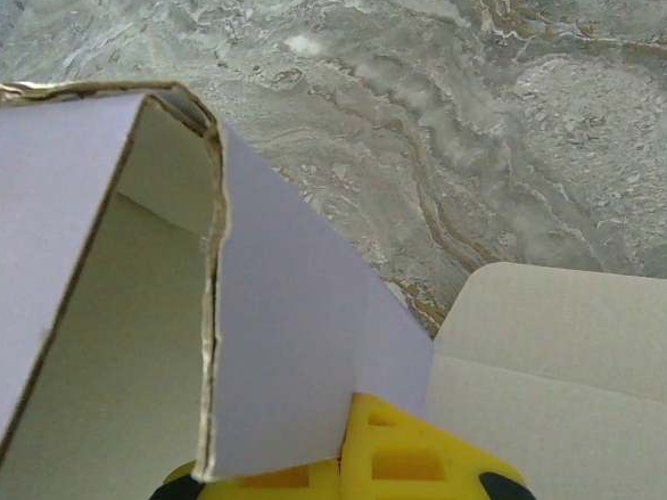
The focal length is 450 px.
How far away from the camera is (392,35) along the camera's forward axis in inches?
9.64

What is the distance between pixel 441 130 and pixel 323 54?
0.329 feet

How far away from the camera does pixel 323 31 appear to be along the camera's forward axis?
0.27 metres

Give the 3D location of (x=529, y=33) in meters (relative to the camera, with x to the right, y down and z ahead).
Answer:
(0.091, -0.101, 0.206)

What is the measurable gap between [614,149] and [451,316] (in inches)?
3.51

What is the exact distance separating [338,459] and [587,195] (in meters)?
0.14

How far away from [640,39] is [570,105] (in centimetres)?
3.9

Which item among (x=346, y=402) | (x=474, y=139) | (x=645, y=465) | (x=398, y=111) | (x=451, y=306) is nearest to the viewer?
(x=346, y=402)

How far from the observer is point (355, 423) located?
0.262ft

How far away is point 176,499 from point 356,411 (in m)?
0.04

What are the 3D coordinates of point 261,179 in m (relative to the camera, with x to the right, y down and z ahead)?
(-0.010, -0.010, 0.064)

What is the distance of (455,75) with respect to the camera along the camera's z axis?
21.5 cm

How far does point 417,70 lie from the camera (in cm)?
22.7

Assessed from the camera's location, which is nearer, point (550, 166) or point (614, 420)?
point (614, 420)

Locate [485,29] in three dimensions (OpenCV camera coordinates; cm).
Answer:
(7.5, -10.9, 21.8)

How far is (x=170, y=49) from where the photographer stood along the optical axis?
0.34 m

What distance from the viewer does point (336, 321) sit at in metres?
0.08

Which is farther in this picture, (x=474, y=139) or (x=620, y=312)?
(x=474, y=139)

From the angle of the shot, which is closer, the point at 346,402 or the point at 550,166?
the point at 346,402

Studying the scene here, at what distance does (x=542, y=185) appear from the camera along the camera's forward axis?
17.5cm

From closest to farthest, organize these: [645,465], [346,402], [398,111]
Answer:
1. [346,402]
2. [645,465]
3. [398,111]

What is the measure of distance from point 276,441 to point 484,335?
0.12 meters

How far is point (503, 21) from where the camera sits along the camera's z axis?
0.707 ft
